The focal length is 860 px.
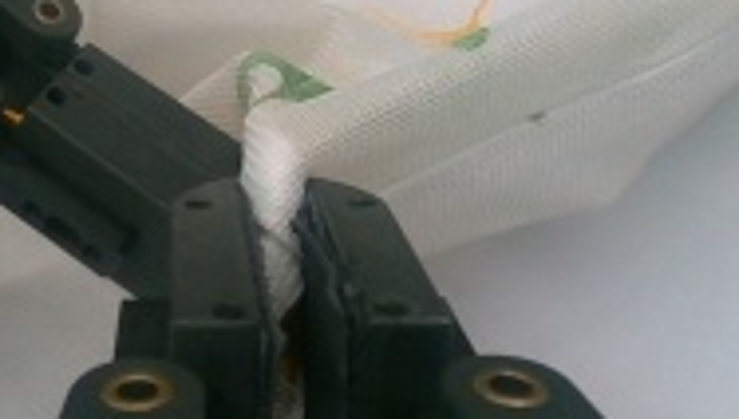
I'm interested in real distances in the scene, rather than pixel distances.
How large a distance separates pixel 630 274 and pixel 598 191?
0.068 ft

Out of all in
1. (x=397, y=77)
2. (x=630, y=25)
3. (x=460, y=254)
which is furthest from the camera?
(x=460, y=254)

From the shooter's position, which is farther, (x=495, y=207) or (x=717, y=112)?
(x=717, y=112)

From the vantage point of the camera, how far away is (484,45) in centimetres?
14.5

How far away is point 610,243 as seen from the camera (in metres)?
0.200

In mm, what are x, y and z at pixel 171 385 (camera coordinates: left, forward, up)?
(16, 69, -15)

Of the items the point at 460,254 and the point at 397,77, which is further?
the point at 460,254

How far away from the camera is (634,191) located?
208mm

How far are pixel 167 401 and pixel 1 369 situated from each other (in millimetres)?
121

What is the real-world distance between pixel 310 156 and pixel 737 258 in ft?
0.376

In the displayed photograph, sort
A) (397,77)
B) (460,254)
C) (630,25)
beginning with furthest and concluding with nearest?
(460,254) > (630,25) > (397,77)

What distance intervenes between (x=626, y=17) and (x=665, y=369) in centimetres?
6.9

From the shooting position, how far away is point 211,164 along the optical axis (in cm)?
12.2

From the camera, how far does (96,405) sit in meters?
0.066

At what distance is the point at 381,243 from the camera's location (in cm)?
9.2

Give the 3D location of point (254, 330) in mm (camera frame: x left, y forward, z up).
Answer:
(10, 76, -11)

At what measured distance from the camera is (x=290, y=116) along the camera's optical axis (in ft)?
0.418

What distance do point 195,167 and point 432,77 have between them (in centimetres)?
4.1

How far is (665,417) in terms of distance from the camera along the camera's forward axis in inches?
6.96

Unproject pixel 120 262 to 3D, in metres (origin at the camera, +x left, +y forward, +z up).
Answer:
(0.035, 0.119, -0.008)

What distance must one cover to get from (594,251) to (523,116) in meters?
0.051

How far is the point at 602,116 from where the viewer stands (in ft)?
0.573

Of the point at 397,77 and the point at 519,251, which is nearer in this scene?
the point at 397,77
